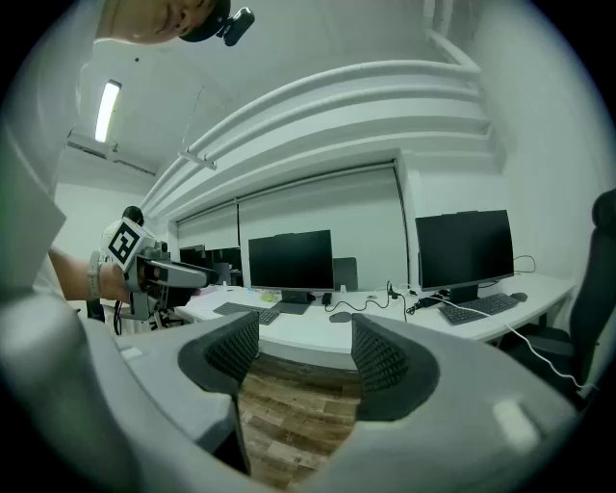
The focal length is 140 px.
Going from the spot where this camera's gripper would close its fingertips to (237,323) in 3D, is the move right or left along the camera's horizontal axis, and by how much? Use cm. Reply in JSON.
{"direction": "left", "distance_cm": 3.1}

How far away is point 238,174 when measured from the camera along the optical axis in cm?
146.2

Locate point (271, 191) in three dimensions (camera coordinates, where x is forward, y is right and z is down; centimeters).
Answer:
(147.9, -35.0, -57.6)

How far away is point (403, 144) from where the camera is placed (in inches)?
33.66

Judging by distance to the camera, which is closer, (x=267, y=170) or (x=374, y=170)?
(x=374, y=170)

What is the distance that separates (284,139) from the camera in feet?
3.593

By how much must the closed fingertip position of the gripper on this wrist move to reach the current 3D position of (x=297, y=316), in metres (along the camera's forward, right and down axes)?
(0.615, -0.029, 0.325)

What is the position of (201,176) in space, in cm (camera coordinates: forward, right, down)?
(152.8, -131.6, -87.4)

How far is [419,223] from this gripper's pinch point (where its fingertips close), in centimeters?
68.0

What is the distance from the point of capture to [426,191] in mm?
840

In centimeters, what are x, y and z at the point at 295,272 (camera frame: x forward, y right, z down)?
(80.5, -5.5, 15.2)

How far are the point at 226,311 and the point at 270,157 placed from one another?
4.435 feet

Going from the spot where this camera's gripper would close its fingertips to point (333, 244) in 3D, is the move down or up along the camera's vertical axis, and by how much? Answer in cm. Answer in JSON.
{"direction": "up", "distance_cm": 6.1}

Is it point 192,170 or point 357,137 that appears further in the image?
point 192,170

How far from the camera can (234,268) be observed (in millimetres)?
1680

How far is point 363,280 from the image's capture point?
1194 millimetres

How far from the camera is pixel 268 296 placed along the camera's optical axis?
1060 millimetres

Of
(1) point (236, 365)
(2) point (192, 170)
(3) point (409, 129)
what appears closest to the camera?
(1) point (236, 365)

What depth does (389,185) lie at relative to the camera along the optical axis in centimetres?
109.5

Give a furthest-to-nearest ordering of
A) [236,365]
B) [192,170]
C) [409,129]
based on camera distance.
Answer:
1. [192,170]
2. [409,129]
3. [236,365]

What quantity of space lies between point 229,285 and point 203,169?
148.6cm

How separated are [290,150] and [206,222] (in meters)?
1.657

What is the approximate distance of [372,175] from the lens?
114.2 centimetres

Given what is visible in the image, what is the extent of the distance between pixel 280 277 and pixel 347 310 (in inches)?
16.62

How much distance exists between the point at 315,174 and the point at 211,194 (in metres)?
1.326

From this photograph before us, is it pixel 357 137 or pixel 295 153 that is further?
pixel 295 153

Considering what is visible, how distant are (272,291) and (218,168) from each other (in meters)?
1.477
